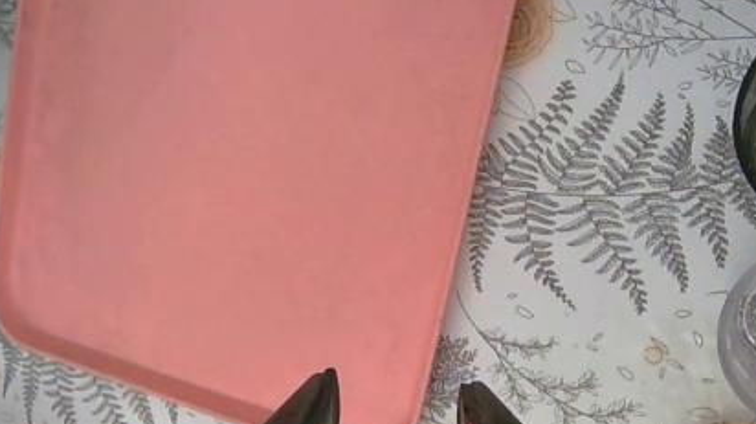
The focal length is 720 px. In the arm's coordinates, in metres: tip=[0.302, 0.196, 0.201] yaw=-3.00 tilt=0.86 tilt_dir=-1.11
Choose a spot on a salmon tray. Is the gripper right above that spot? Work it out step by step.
Salmon tray: pixel (255, 103)
Where the gripper would land: (546, 318)
Error right in the image ≈ -0.144 m
Error up in the image ≈ 0.103 m
Image right, in the arm's axes = (cos(yaw), sin(yaw)) = (cos(-3.00), sin(-3.00)) = (-0.990, -0.141)
Image up, in the arm's axes = (-sin(yaw), cos(yaw)) = (0.141, -0.990)
Move = error right * image right + error up * image up = -0.144 * (-0.990, -0.141) + 0.103 * (0.141, -0.990) = (0.157, -0.082) m
New position = tip + move = (0.302, 0.196) + (0.157, -0.082) = (0.459, 0.114) m
Length of the move = sqrt(0.157^2 + (-0.082)^2) = 0.177 m
Lined up (within 0.02 m)? 0.177 >= 0.02, so no
